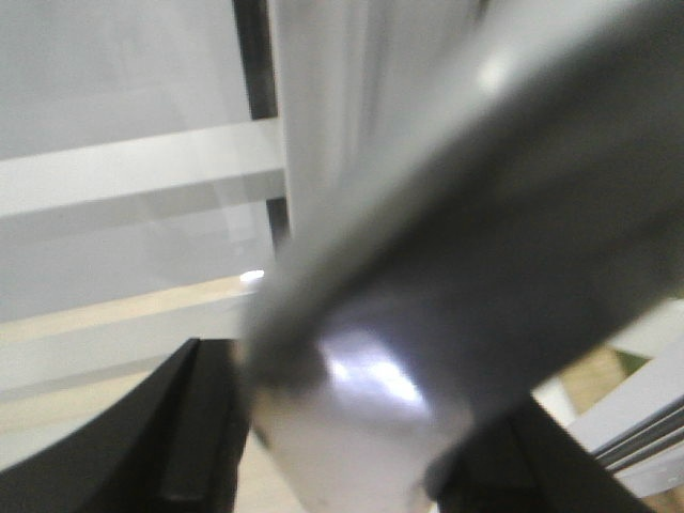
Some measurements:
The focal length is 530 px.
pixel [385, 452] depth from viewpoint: 0.076 meters
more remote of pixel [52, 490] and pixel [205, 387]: Pixel [205, 387]
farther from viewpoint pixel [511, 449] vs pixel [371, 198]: Pixel [371, 198]
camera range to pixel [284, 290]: 0.111 meters
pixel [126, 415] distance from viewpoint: 0.080 meters
